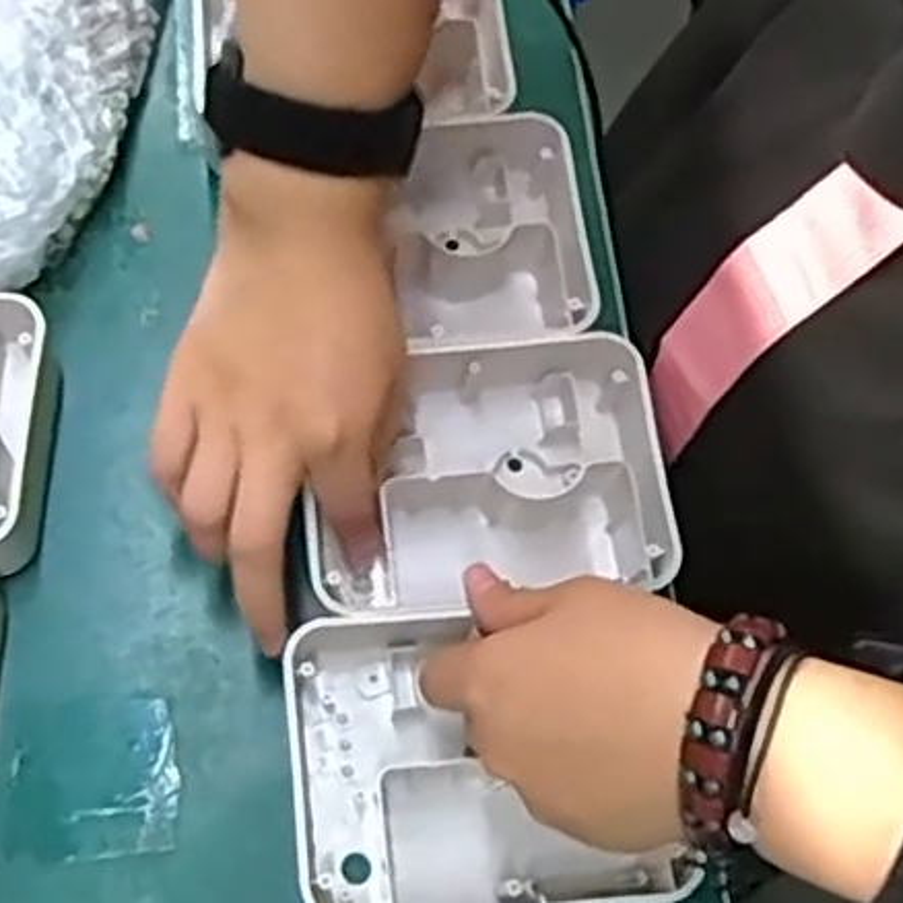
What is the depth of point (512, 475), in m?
0.422
